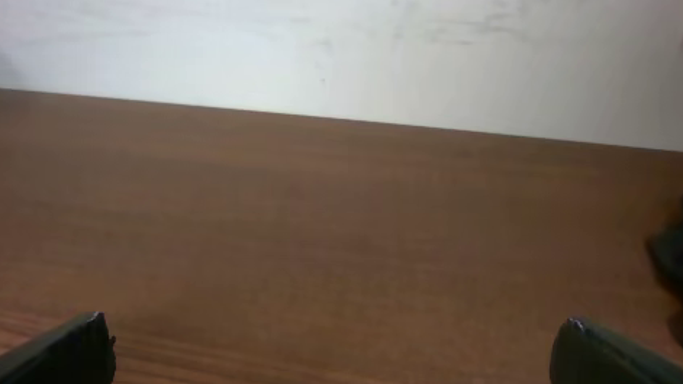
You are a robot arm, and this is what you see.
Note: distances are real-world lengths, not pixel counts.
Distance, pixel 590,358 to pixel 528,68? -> approximately 0.541 m
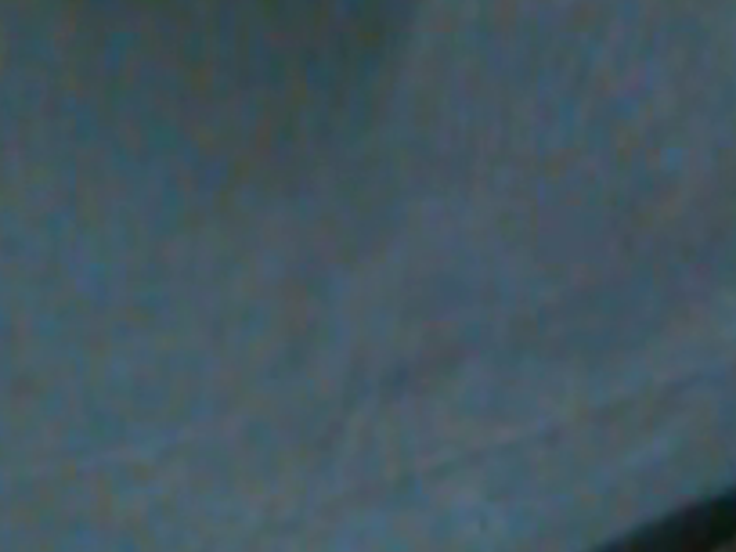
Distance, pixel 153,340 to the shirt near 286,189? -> approximately 0.054 m
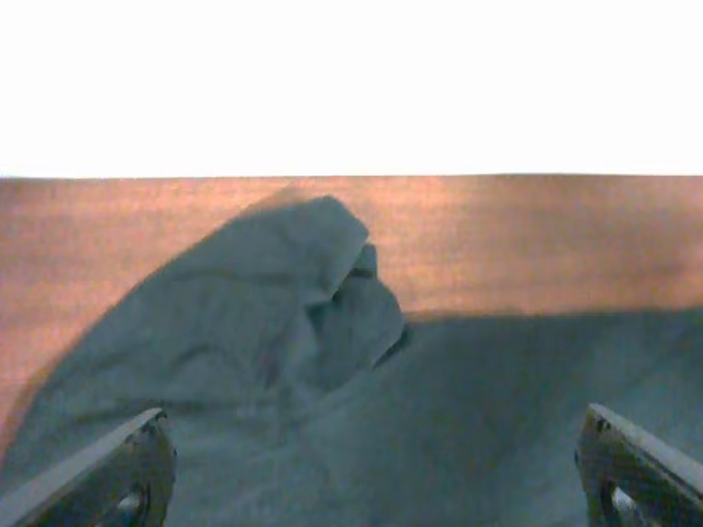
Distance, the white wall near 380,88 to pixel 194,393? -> approximately 0.240 m
